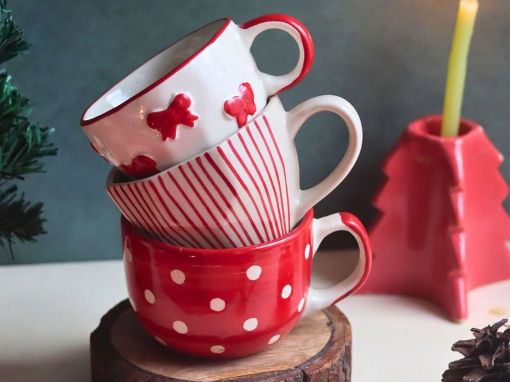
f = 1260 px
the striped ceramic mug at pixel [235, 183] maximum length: 0.118 meters
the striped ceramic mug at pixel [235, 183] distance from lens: 0.600 meters
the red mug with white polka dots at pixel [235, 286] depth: 0.614 meters
